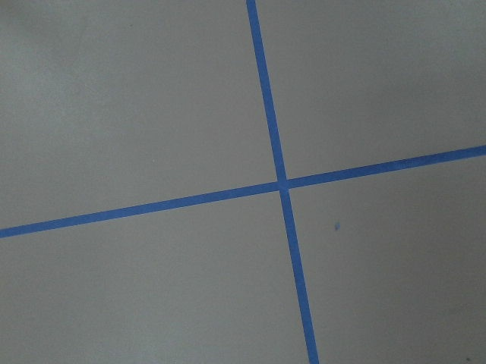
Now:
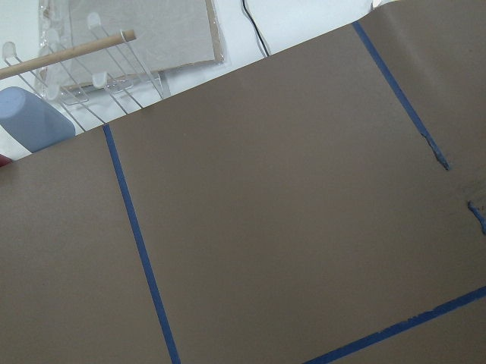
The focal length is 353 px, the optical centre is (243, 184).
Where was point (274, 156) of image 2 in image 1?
out of view
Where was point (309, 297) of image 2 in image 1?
[438, 93]
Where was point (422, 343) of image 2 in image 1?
out of view
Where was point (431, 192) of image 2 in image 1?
out of view
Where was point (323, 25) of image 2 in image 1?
out of view
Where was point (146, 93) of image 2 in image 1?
out of view
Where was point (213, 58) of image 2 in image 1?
out of view
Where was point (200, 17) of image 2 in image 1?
out of view
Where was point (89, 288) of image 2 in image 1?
[182, 40]
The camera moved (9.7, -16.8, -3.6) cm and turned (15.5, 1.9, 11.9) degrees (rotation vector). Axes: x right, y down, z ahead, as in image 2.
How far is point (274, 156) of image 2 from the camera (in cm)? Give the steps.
Match in image 1: out of view, so can't triangulate
Depth ≈ 48.1 cm
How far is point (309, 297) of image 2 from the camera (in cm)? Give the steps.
Match in image 1: (438, 93)
Lens distortion: small
Without the rotation = (438, 93) rotated by (-15.5, -1.9, -11.9) degrees = (403, 156)
Parallax in y = 156 − 297 = -141 px
Pixels from centre = 156 − 184 = -28 px
Depth = (focal length × move down − pixels from centre × move ahead) / parallax = (353 × (-16.8) − (-28) × (-3.6)) / (-141) = (-5930.4 − 100.8) / (-141) = -6031.2 / (-141) = 42.8 cm
